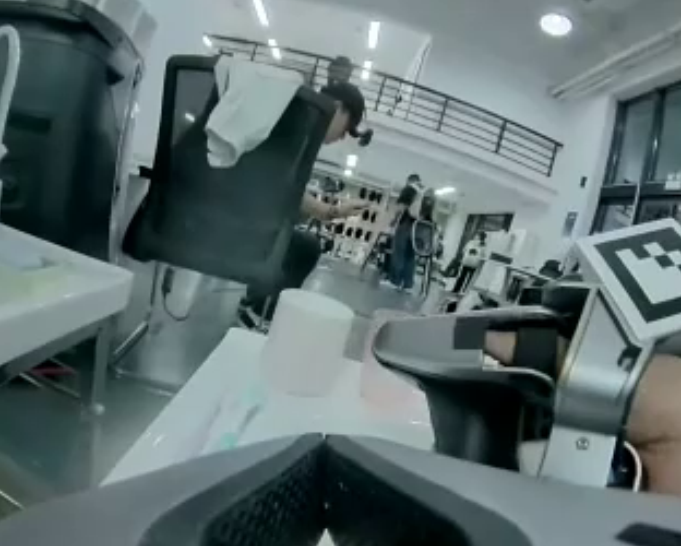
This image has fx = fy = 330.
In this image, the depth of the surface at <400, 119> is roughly 547.7 centimeters.
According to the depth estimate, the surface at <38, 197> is 63.1 centimeters from the camera.
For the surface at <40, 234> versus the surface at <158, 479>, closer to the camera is the surface at <158, 479>.
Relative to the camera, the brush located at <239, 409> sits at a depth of 26.9 centimeters.
